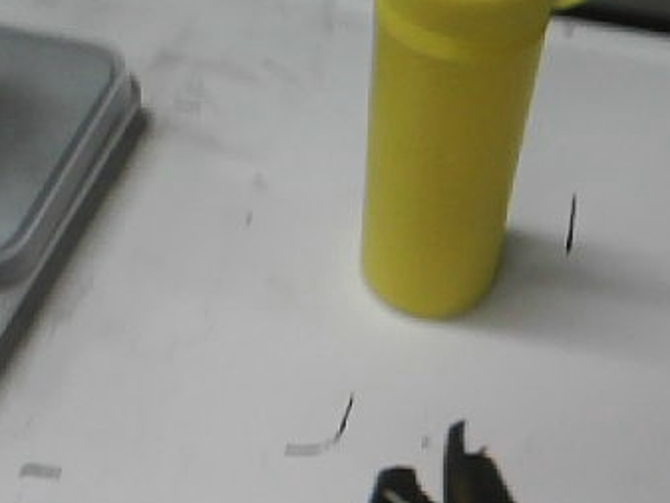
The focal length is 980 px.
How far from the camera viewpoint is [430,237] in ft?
1.36

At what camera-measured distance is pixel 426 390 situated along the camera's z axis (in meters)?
0.41

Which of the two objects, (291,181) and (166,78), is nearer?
(291,181)

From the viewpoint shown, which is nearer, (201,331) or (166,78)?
(201,331)

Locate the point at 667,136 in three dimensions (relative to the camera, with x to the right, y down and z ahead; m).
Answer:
(0.183, -0.064, 0.528)

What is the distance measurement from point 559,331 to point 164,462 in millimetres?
180

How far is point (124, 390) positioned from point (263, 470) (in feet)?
0.23

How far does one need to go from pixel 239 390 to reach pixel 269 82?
0.670ft

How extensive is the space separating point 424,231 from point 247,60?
7.81 inches

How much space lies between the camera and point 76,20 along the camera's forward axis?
57.7 centimetres

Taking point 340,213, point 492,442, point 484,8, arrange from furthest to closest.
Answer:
point 340,213
point 492,442
point 484,8

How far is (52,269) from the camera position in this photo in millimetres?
452

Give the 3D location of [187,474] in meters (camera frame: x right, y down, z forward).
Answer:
(-0.056, 0.086, 0.383)

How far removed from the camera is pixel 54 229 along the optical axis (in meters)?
0.44

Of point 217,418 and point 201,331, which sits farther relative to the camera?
point 201,331

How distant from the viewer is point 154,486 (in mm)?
379

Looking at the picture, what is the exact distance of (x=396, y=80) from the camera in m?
0.36

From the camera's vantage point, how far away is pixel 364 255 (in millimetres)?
444

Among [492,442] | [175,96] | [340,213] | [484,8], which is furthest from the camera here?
[175,96]

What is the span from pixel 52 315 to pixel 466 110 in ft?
0.66

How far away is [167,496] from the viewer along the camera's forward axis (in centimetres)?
37.7

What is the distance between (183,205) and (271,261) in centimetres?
5.5

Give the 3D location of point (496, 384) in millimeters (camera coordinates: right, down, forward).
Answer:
(69, 57, 413)
